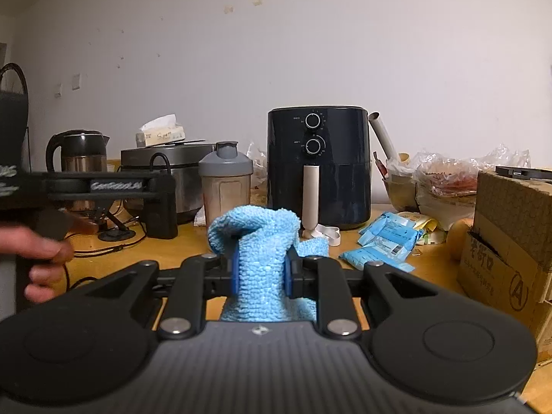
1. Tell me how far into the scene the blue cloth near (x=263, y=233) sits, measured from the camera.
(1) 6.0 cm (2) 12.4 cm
2
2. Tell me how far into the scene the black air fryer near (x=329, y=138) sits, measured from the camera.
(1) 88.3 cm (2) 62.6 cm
2
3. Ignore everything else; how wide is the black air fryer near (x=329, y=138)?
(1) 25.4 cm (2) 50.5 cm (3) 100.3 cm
1
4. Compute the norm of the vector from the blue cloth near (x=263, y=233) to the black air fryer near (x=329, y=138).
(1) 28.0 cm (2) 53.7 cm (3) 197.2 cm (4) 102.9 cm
2
